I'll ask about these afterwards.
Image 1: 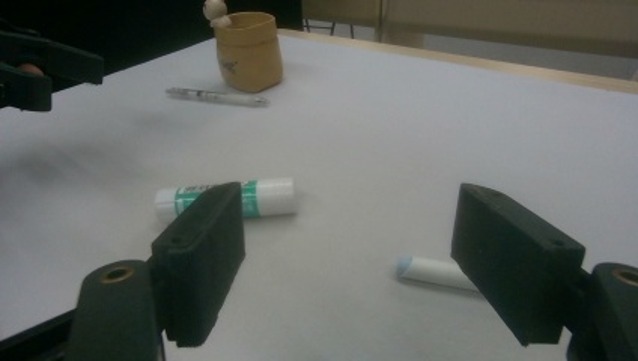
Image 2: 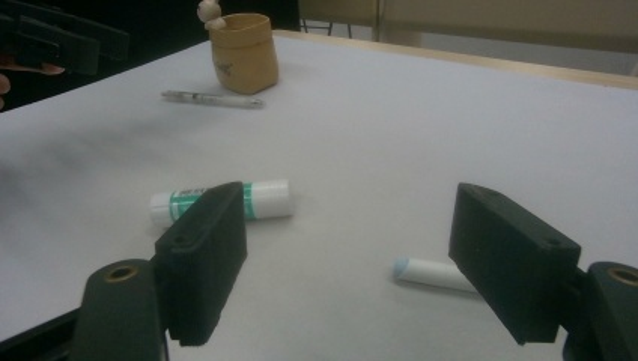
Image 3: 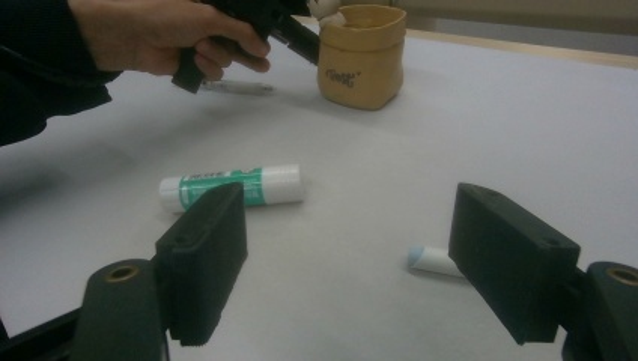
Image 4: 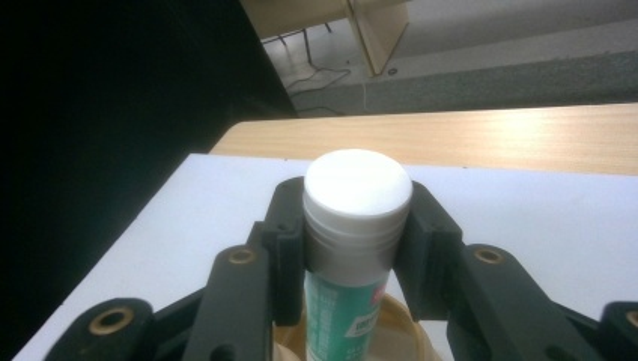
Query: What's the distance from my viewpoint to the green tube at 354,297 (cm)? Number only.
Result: 9.1
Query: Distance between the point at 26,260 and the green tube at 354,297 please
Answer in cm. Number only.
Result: 118.2
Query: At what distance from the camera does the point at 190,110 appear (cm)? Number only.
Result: 127.2
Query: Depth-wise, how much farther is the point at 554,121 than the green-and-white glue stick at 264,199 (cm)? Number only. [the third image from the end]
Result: 8.8
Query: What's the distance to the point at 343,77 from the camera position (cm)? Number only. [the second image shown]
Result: 43.0
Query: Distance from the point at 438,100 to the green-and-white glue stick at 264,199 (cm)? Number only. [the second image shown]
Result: 24.1
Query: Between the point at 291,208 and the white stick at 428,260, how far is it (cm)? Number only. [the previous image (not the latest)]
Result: 9.7
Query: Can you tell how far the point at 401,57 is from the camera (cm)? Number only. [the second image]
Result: 47.2
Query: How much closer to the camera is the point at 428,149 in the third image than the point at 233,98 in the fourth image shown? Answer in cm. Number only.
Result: 110.1
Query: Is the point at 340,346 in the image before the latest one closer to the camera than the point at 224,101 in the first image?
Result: Yes.
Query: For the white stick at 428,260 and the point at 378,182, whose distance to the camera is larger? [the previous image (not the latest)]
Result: point at 378,182
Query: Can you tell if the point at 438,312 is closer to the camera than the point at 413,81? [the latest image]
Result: Yes.
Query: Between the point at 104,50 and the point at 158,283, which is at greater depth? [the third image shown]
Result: point at 104,50
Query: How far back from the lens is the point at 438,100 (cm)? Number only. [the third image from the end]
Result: 36.0
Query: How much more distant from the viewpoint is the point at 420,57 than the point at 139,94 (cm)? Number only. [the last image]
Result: 58.4
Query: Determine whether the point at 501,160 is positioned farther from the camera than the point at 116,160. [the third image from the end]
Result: No.
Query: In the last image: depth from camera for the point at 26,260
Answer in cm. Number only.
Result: 91.1
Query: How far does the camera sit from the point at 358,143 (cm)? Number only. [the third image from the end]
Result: 30.5
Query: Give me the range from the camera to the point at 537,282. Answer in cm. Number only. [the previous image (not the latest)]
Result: 6.8
